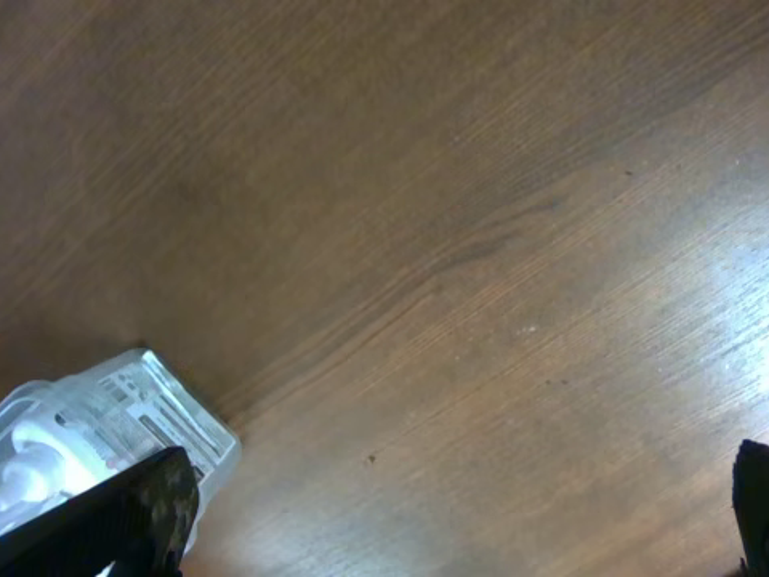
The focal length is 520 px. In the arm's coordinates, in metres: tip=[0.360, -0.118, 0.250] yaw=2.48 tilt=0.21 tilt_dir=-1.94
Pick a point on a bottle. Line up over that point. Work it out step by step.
Bottle: pixel (74, 427)
Spot straight below the gripper: (472, 252)
Offset right in the picture ≈ -0.223 m
Offset up in the picture ≈ -0.089 m
Picture right, in the arm's axes = (cos(yaw), sin(yaw)) = (cos(2.48), sin(2.48)) = (-0.789, 0.614)
Picture up, in the arm's axes = (-sin(yaw), cos(yaw)) = (-0.614, -0.789)
Move = offset right · picture right + offset up · picture up = -0.223 · (-0.789, 0.614) + (-0.089) · (-0.614, -0.789) = (0.231, -0.067) m
Goal = tip + move = (0.360, -0.118) + (0.231, -0.067) = (0.591, -0.185) m
Length of the move = √(0.231² + (-0.067)²) = 0.241 m
Lined up before the move (within 0.02 m)? 0.241 ≥ 0.02, so no
